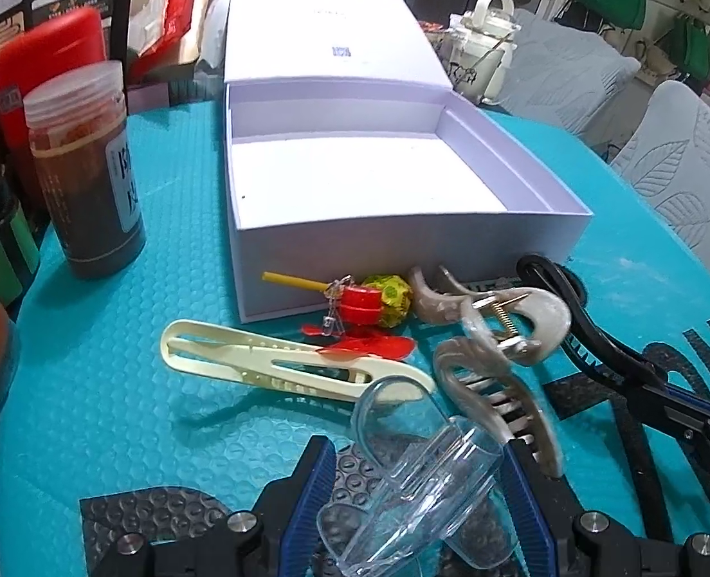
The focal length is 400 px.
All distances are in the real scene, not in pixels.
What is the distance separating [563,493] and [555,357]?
149 mm

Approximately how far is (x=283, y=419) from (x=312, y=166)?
0.704 feet

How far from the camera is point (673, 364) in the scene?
21.9 cm

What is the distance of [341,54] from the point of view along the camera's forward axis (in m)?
0.342

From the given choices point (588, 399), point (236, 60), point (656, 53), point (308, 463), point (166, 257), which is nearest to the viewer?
point (308, 463)

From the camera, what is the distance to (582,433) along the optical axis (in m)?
0.172

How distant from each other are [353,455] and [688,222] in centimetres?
58.1

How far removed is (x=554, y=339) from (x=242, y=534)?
0.132 metres

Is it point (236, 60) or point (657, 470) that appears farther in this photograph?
point (236, 60)

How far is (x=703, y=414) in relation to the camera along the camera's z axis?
0.386ft

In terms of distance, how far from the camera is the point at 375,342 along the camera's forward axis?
178mm

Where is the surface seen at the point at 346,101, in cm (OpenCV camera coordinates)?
(-1.3, -17.8, 34.5)

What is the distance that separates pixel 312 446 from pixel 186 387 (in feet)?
0.304

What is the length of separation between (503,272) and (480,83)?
1.272 ft

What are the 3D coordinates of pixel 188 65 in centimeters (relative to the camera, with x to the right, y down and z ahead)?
(-17.8, -23.2, 33.5)

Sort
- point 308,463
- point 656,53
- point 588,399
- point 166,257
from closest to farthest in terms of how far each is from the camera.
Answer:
point 308,463, point 588,399, point 166,257, point 656,53

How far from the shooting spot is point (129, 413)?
15.5cm

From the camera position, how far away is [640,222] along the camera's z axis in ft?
1.177

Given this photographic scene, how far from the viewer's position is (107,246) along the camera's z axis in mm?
200

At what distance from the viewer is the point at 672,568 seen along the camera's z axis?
0.045 meters

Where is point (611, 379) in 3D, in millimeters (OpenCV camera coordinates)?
(129, 43, 164)

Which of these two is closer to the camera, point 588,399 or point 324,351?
point 324,351
